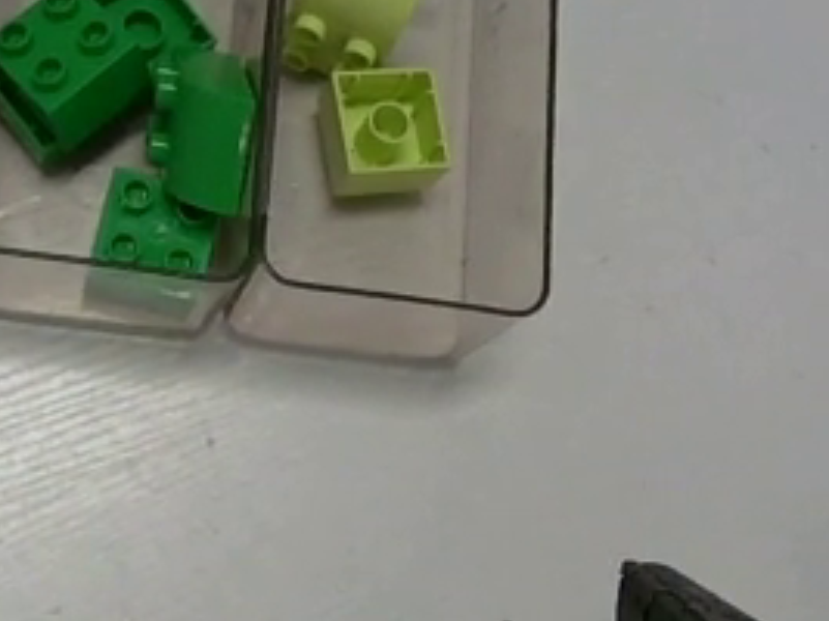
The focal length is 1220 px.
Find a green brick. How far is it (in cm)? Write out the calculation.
Location: (60, 76)
Opposite edges: (19, 20), (106, 129)
Span in the image = √((106 - 19)² + (129 - 20)²) = 139 px
Actual span ≈ 3.6 cm
Depth = focal length × actual span / span in the image = 1220 × 3.6 / 139 = 31.6 cm
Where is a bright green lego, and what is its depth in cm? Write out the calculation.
Location: (383, 131)
Opposite edges: (379, 69), (388, 193)
Span in the image = √((388 - 379)² + (193 - 69)²) = 124 px
Actual span ≈ 3.6 cm
Depth = focal length × actual span / span in the image = 1220 × 3.6 / 124 = 35.4 cm
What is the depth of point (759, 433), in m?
0.399
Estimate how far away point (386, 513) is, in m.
0.365
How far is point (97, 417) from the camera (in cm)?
34.9
